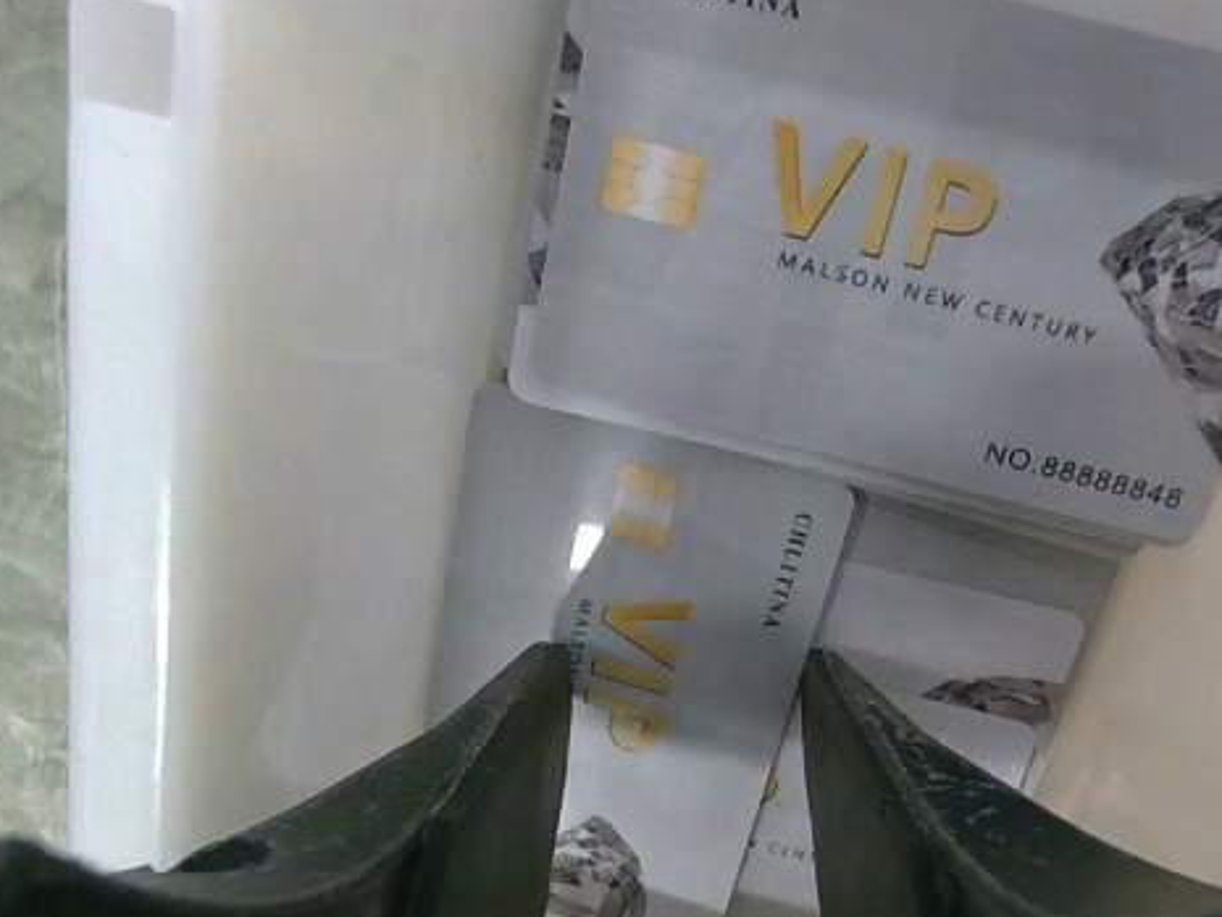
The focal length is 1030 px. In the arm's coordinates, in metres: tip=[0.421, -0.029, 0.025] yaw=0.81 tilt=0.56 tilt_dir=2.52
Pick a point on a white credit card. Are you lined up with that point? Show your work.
White credit card: pixel (892, 232)
Going straight down, the gripper lands at: (705, 660)
Error right in the image ≈ 0.023 m
Error up in the image ≈ 0.061 m
Image right, in the arm's axes = (cos(yaw), sin(yaw)) = (cos(0.81), sin(0.81)) = (0.689, 0.724)
Image up, in the arm's axes = (-sin(yaw), cos(yaw)) = (-0.724, 0.689)
Move = error right × image right + error up × image up = 0.023 × (0.689, 0.724) + 0.061 × (-0.724, 0.689) = (-0.028, 0.059) m
Target = tip + move = (0.421, -0.029) + (-0.028, 0.059) = (0.393, 0.030) m
Distance to move = √((-0.028)² + 0.059²) = 0.065 m
Lined up (within 0.02 m)? 0.065 ≥ 0.02, so no
